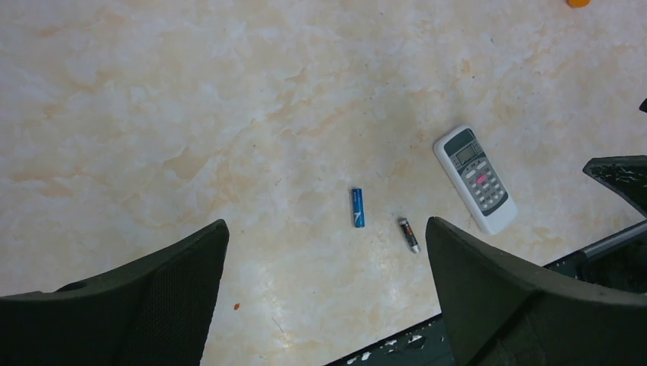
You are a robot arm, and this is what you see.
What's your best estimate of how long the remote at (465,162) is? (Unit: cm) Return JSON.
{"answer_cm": 13.7}
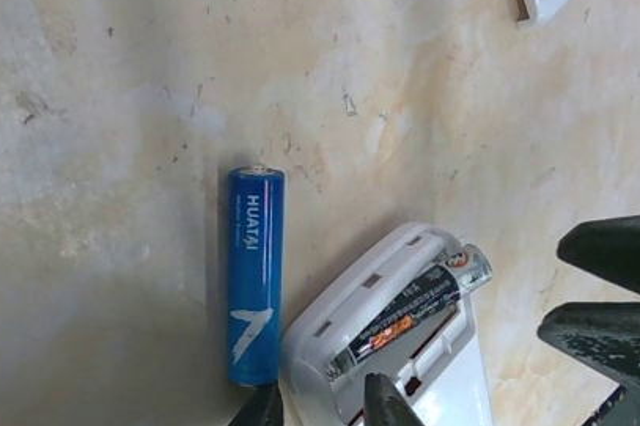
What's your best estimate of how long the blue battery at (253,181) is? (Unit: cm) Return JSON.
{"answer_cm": 4.3}
